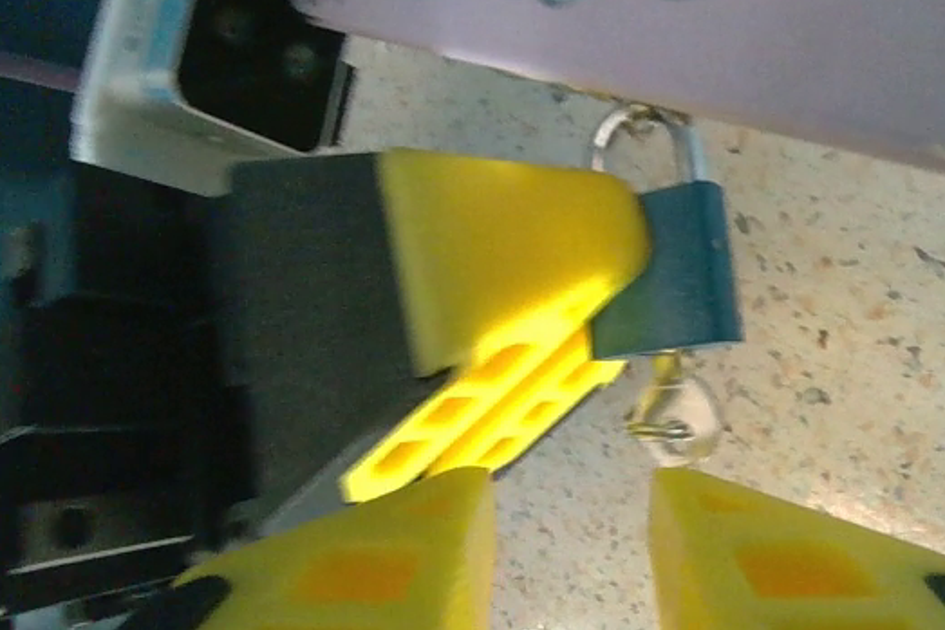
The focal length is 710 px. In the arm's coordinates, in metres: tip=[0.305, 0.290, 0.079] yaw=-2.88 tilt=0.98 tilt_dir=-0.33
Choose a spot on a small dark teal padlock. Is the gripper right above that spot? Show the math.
Small dark teal padlock: at (685, 278)
Where the gripper would land: (844, 421)
Offset right in the image: about 0.000 m
Offset up in the image: about 0.029 m
Image right, in the arm's axes = (cos(yaw), sin(yaw)) = (cos(-2.88), sin(-2.88)) = (-0.966, -0.259)
Image up, in the arm's axes = (-sin(yaw), cos(yaw)) = (0.259, -0.966)
Move = offset right * image right + offset up * image up = 0.000 * (-0.966, -0.259) + 0.029 * (0.259, -0.966) = (0.008, -0.028) m
Goal = tip + move = (0.305, 0.290) + (0.008, -0.028) = (0.313, 0.262) m
Length of the move = sqrt(0.008^2 + (-0.028)^2) = 0.029 m
Lined up (within 0.02 m)? 0.029 >= 0.02, so no
